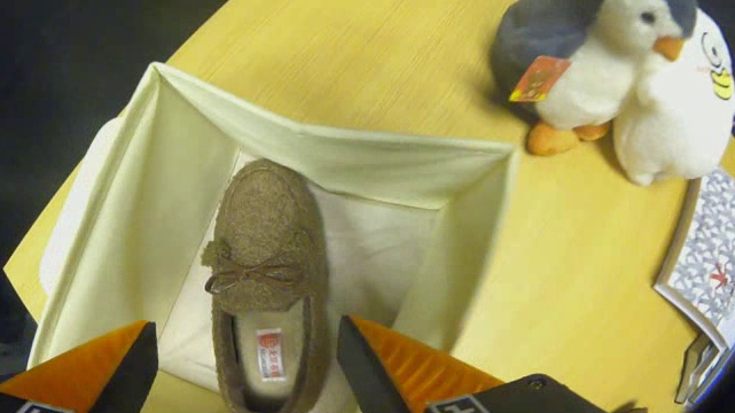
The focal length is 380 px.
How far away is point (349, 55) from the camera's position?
353mm

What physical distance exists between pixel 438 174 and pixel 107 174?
17.5 centimetres

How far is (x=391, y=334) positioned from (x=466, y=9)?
389 mm

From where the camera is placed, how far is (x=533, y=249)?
1.034 feet

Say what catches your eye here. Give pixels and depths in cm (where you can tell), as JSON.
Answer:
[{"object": "small bow", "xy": [256, 274]}, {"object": "white plush toy", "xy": [682, 119]}, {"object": "patterned booklet", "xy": [721, 256]}, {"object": "cream fabric storage box", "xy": [145, 211], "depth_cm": 20.4}, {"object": "light wooden round tabletop", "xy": [568, 267]}]

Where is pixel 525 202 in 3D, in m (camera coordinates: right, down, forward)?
(0.146, -0.001, 0.322)

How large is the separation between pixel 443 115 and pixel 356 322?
25.3 cm

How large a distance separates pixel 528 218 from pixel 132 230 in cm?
31.3

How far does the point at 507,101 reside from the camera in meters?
0.340

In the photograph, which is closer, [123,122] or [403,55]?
[123,122]

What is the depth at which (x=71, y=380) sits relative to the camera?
0.073m

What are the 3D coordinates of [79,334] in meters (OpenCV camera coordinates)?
(-0.162, 0.095, 0.164)

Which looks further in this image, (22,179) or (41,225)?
(22,179)

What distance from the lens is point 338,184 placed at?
0.882ft

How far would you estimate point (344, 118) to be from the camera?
34.2 centimetres

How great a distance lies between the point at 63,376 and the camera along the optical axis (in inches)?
2.89

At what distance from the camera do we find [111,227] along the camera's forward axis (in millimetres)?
174

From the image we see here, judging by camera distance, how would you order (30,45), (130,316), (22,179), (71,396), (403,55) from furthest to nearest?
(22,179), (30,45), (403,55), (130,316), (71,396)
